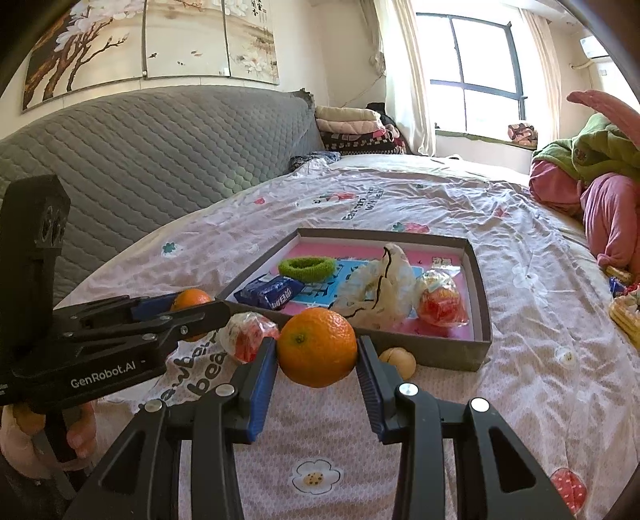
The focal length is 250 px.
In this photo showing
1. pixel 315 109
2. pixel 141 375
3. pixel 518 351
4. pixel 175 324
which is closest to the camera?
pixel 141 375

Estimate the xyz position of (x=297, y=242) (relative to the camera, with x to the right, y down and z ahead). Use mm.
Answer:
(-38, -70, 453)

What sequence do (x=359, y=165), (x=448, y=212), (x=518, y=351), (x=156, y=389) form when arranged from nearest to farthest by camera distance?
(x=518, y=351)
(x=156, y=389)
(x=448, y=212)
(x=359, y=165)

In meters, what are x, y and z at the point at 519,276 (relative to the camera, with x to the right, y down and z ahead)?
(0.304, -0.006, 0.277)

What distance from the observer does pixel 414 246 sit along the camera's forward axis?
0.373 m

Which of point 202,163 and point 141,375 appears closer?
point 141,375

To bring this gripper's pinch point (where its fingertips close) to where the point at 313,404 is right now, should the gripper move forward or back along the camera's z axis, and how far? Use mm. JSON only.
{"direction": "forward", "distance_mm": 53}

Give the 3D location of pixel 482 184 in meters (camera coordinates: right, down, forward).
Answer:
(0.582, -0.339, 0.677)

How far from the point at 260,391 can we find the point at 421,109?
2.780m

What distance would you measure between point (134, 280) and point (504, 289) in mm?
640

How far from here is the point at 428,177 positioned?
0.762 m

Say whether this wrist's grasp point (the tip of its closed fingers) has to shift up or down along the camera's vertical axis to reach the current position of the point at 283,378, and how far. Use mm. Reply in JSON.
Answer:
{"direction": "down", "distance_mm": 52}

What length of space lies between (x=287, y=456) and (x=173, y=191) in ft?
2.864

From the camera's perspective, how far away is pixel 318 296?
1.013ft

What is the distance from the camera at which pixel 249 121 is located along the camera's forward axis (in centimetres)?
102.7

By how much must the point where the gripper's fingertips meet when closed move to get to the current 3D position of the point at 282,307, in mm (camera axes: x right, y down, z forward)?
(-44, -3, 169)

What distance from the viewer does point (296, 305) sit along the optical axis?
30.0 cm

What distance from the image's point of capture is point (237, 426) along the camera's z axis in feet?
0.212

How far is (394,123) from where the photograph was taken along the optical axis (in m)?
2.011

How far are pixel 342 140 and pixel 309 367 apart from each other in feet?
6.563

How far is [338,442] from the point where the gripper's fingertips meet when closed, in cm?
8.6

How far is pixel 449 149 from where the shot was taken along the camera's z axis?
2158 millimetres

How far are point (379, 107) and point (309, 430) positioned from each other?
2.863 m

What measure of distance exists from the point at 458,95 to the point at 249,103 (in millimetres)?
2911

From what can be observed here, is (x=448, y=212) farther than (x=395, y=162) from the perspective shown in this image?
No

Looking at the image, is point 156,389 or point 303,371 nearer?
point 303,371

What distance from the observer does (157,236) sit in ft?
2.004
